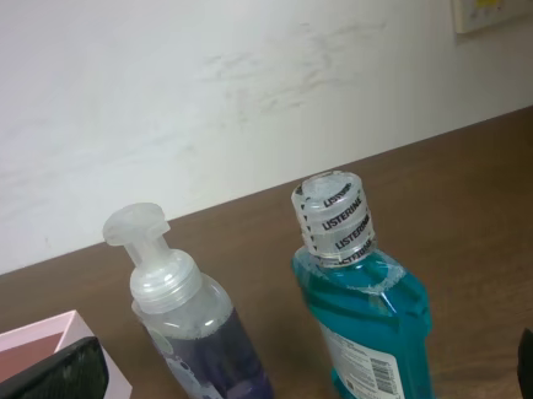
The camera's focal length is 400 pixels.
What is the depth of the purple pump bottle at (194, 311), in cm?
23.9
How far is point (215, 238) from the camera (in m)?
0.536
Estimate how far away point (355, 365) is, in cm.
19.7
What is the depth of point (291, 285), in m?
0.404
